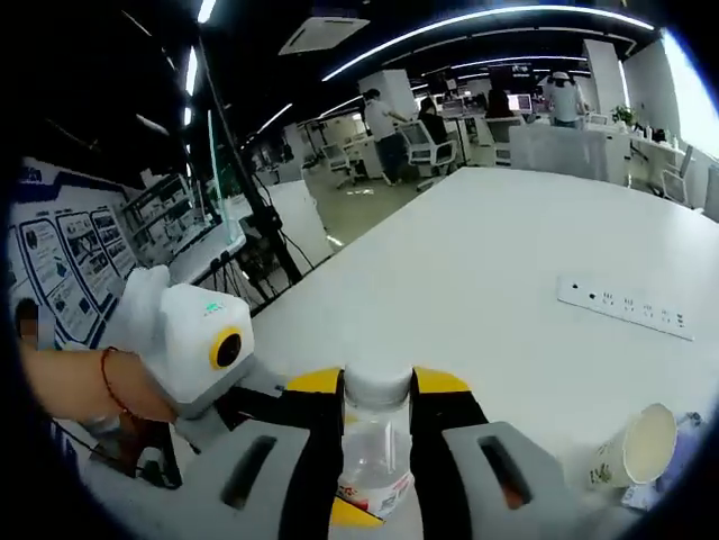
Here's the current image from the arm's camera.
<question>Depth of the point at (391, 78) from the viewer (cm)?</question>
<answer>roughly 413.1 centimetres</answer>
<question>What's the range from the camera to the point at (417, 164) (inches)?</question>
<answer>roughly 104.2 inches</answer>
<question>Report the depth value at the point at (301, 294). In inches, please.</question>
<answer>roughly 17.9 inches</answer>
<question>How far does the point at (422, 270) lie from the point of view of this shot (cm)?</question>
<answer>roughly 40.3 centimetres</answer>
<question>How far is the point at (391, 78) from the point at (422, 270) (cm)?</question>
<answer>roughly 557.6 centimetres</answer>
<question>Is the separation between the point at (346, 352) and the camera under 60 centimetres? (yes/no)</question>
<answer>yes</answer>
